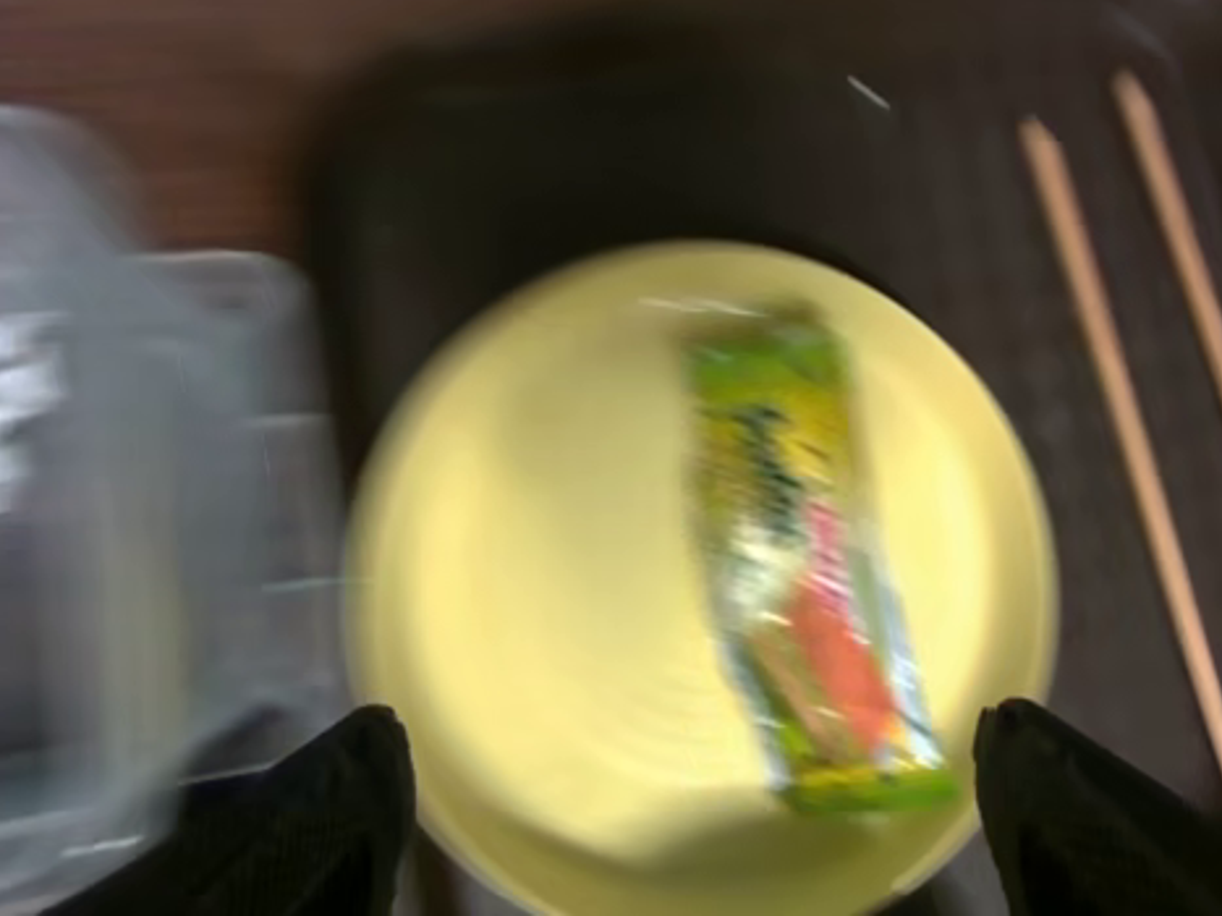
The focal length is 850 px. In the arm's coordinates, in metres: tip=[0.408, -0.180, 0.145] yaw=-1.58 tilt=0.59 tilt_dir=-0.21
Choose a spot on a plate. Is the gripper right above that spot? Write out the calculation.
Plate: at (532, 639)
Spot straight below the gripper: (614, 630)
Error right in the picture ≈ -0.022 m
Error up in the picture ≈ -0.003 m
Picture right, in the arm's axes = (cos(yaw), sin(yaw)) = (cos(-1.58), sin(-1.58)) = (-0.009, -1.000)
Picture up, in the arm's axes = (-sin(yaw), cos(yaw)) = (1.000, -0.009)
Move = error right × picture right + error up × picture up = -0.022 × (-0.009, -1.000) + (-0.003) × (1.000, -0.009) = (-0.003, 0.022) m
Target = tip + move = (0.408, -0.180) + (-0.003, 0.022) = (0.405, -0.158) m
Length of the move = √((-0.003)² + 0.022²) = 0.022 m
Lined up (within 0.02 m)? 0.022 ≥ 0.02, so no
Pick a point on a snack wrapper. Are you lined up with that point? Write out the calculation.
Snack wrapper: at (804, 605)
Spot straight below the gripper: (614, 630)
Error right in the picture ≈ 0.051 m
Error up in the picture ≈ 0.007 m
Picture right, in the arm's axes = (cos(yaw), sin(yaw)) = (cos(-1.58), sin(-1.58)) = (-0.009, -1.000)
Picture up, in the arm's axes = (-sin(yaw), cos(yaw)) = (1.000, -0.009)
Move = error right × picture right + error up × picture up = 0.051 × (-0.009, -1.000) + 0.007 × (1.000, -0.009) = (0.007, -0.051) m
Target = tip + move = (0.408, -0.180) + (0.007, -0.051) = (0.415, -0.231) m
Length of the move = √(0.007² + (-0.051)²) = 0.051 m
Lined up (within 0.02 m)? 0.051 ≥ 0.02, so no
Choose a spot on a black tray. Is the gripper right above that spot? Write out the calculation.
Black tray: at (794, 121)
Spot straight below the gripper: (614, 630)
Error right in the picture ≈ 0.052 m
Error up in the picture ≈ 0.150 m
Picture right, in the arm's axes = (cos(yaw), sin(yaw)) = (cos(-1.58), sin(-1.58)) = (-0.009, -1.000)
Picture up, in the arm's axes = (-sin(yaw), cos(yaw)) = (1.000, -0.009)
Move = error right × picture right + error up × picture up = 0.052 × (-0.009, -1.000) + 0.150 × (1.000, -0.009) = (0.150, -0.053) m
Target = tip + move = (0.408, -0.180) + (0.150, -0.053) = (0.558, -0.233) m
Length of the move = √(0.150² + (-0.053)²) = 0.159 m
Lined up (within 0.02 m)? 0.159 ≥ 0.02, so no
